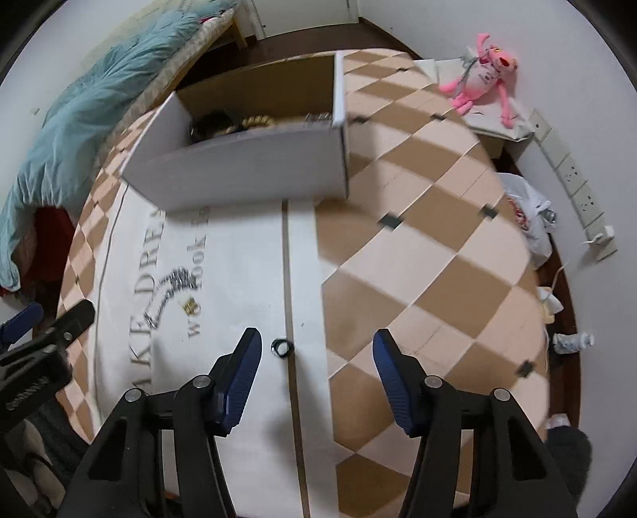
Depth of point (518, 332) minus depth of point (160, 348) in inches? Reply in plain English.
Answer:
Around -1.6 inches, I think.
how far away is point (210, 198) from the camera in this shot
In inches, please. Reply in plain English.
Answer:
Around 7.2 inches.
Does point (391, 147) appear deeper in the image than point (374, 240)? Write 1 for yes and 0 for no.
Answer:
1
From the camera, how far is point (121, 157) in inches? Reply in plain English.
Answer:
11.3 inches from the camera.
